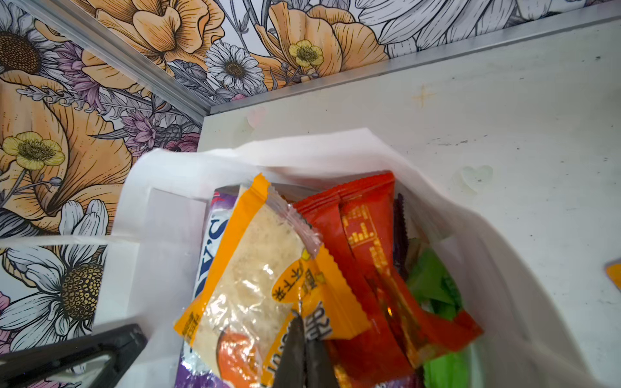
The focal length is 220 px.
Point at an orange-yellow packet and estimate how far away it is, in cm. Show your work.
Position in the image: (275, 272)
Edges: (199, 356), (322, 243)
Apparent span = √((322 − 199)² + (356 − 243)²) = 167 px
Actual span ≈ 7.9 cm
Distance from the camera = focal length × actual span ÷ apparent span = 220 × 7.9 ÷ 167 = 10.4 cm
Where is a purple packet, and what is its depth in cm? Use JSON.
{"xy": [195, 376], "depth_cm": 12.3}
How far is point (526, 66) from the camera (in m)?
0.28
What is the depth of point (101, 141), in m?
0.44
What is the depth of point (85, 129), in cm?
42.2
